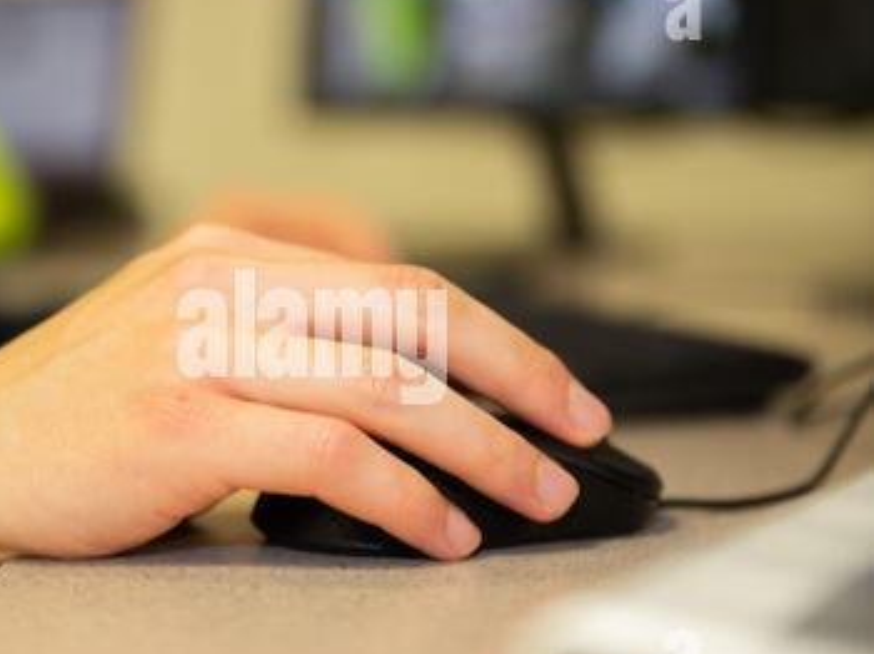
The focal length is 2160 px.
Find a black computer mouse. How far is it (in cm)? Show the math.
Pixel: (503, 527)
Edge pixels: (258, 527), (657, 488)
Size in the image = √((657 − 258)² + (527 − 488)²) = 401 px
Actual size ≈ 11.0 cm
Distance = focal length × actual size ÷ size in the image = 2160 × 11.0 ÷ 401 = 59.3 cm
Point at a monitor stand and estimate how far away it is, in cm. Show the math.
Pixel: (563, 183)
Edge pixels: (548, 113), (578, 250)
Size in the image = √((578 − 548)² + (250 − 113)²) = 140 px
Actual size ≈ 9.6 cm
Distance = focal length × actual size ÷ size in the image = 2160 × 9.6 ÷ 140 = 148.1 cm
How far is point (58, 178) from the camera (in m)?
1.793
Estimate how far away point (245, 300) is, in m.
0.598
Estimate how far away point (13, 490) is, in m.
0.577
